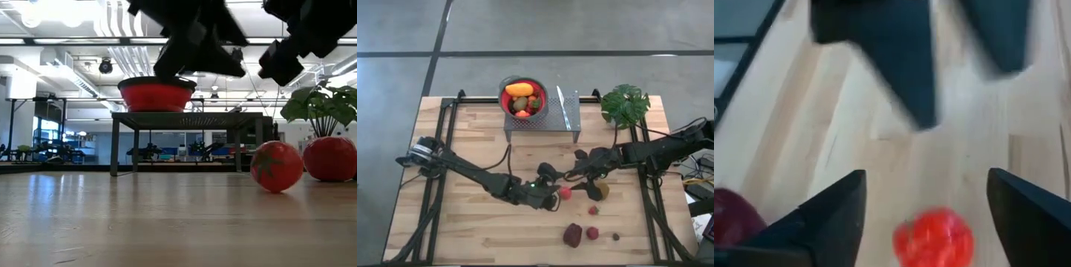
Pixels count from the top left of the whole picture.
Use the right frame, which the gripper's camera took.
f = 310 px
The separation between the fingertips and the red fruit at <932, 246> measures 95 millimetres.
